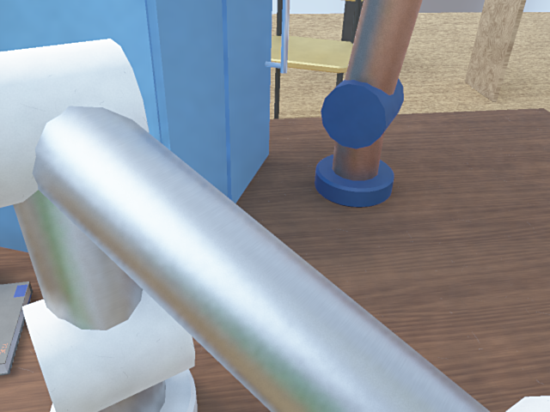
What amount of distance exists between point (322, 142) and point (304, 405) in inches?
29.74

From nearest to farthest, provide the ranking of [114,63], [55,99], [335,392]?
[335,392] → [55,99] → [114,63]

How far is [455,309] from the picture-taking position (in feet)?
1.915

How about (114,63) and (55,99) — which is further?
(114,63)

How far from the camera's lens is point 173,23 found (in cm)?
46.8

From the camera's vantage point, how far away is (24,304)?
1.837ft

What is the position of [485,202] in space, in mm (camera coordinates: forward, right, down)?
(784, 337, -5)

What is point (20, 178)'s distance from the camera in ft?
0.958

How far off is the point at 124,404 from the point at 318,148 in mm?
637

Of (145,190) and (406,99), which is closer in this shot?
(145,190)

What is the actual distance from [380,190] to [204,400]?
1.370 feet

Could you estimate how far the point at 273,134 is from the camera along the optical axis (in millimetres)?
976

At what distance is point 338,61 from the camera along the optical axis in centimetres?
215.1

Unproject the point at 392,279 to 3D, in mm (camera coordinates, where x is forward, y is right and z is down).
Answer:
(625, 149, 94)

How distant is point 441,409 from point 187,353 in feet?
0.694

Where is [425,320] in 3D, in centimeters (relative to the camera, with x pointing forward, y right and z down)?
(56.7, 17.4, 13.3)

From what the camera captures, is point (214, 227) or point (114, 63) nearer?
point (214, 227)

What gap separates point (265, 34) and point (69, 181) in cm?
54.5

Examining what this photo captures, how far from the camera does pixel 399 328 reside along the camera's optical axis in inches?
21.90

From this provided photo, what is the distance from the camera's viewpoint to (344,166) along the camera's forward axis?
2.483ft

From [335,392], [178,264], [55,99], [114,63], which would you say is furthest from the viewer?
[114,63]

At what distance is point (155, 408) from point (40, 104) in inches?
10.49

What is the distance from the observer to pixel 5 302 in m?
0.549
